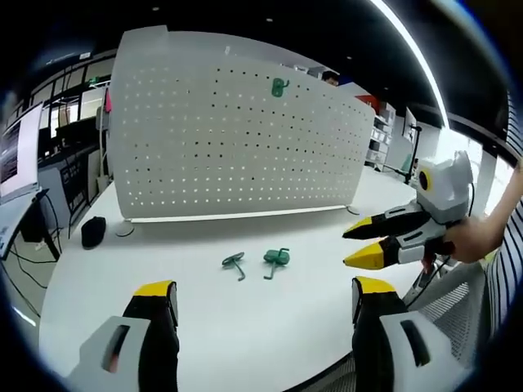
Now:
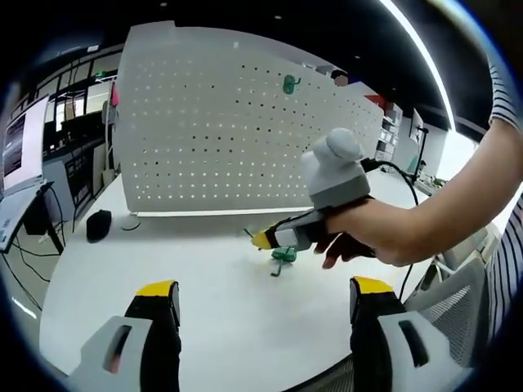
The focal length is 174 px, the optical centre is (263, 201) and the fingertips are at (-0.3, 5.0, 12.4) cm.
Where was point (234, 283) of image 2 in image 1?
[229, 287]
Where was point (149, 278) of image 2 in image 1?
[145, 280]
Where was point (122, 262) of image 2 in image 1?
[118, 268]
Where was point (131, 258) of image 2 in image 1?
[127, 263]
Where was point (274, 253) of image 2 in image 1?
[267, 256]
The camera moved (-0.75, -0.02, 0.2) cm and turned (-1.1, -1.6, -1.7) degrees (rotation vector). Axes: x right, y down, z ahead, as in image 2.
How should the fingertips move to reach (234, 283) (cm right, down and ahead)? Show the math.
In image 1: (229, 287)
Lens distortion: small
With the camera's turn undone = (229, 287) rotated by (1.1, 1.6, 1.7) degrees = (232, 281)
Disparity in x = 232 - 234 = -2 px, too small to triangulate
Estimated depth ≈ 24.4 cm
Right of the camera ≈ -4.5 cm
Down from the camera ≈ 12.8 cm
Offset = (right, down, depth) - fingertips = (-4.5, 12.8, 24.4) - (-0.3, 5.0, 12.4) = (-4.2, 7.8, 12.0) cm
Is that point where the fingertips would close? no
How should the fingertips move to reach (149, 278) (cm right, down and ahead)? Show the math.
In image 1: (145, 280)
Lens distortion: too large to triangulate
Estimated depth ≈ 21.0 cm
Right of the camera ≈ -18.0 cm
Down from the camera ≈ 12.1 cm
Offset = (right, down, depth) - fingertips = (-18.0, 12.1, 21.0) - (-0.3, 5.0, 12.4) = (-17.7, 7.1, 8.6) cm
Is that point where the fingertips would close? no
